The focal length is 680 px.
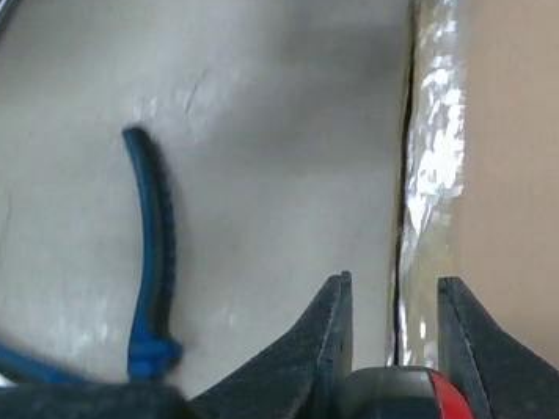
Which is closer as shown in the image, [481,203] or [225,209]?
[481,203]

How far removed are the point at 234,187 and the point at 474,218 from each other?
117mm

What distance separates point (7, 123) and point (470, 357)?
0.979 ft

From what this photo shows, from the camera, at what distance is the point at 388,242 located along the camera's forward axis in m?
0.305

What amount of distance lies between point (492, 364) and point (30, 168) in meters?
0.286

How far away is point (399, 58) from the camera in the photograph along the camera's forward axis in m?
0.323

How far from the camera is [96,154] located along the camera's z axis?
334 mm

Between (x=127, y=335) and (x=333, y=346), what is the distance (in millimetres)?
226

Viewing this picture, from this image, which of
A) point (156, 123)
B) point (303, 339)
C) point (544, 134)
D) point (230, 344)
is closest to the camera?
point (303, 339)

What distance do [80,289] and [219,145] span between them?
0.285 feet

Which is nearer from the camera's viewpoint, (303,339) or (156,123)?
(303,339)

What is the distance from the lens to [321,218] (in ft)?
1.025

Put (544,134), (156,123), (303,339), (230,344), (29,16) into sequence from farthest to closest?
(29,16) → (156,123) → (230,344) → (544,134) → (303,339)

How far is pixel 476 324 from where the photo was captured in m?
0.102

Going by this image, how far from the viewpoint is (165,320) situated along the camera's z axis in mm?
303

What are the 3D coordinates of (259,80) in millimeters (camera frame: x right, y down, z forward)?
(-8, -62, 331)

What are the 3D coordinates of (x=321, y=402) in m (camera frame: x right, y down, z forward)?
(0.005, 0.022, 0.081)

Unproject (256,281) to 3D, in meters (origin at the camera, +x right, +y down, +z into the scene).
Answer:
(-0.009, 0.032, 0.311)

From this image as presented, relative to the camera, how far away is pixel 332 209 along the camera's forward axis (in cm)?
31.2

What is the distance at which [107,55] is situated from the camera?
34.5 cm

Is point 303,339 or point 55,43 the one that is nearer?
point 303,339

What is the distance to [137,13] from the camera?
1.140 ft
